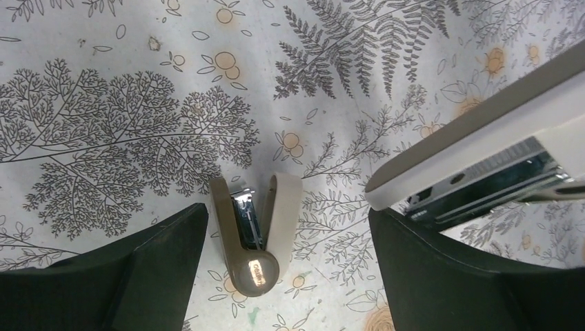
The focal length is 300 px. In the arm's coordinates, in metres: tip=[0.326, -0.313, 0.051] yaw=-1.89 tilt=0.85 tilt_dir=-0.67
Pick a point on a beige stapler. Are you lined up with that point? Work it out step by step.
Beige stapler: pixel (502, 161)
Where the gripper would land if it went straight down: (281, 201)
Error right in the image ≈ 0.048 m
Error up in the image ≈ 0.025 m
Image right, in the arm's axes = (cos(yaw), sin(yaw)) = (cos(-1.89), sin(-1.89)) = (-0.314, -0.949)
Image up, in the arm's axes = (-sin(yaw), cos(yaw)) = (0.949, -0.314)
Move = error right · image right + error up · image up = 0.048 · (-0.314, -0.949) + 0.025 · (0.949, -0.314) = (0.009, -0.053) m
Target = tip + move = (0.326, -0.313) + (0.009, -0.053) = (0.335, -0.366) m
Distance to move = √(0.009² + (-0.053)²) = 0.054 m
Lined up (within 0.02 m)? 0.054 ≥ 0.02, so no
